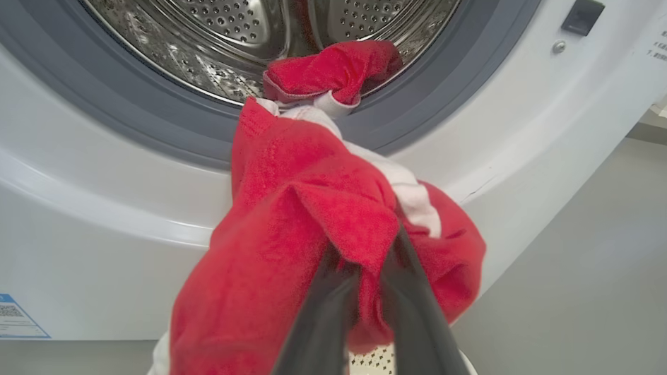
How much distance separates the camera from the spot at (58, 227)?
around 28.3cm
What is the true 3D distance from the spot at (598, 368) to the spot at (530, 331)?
around 12.9cm
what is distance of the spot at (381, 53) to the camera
around 30.6cm
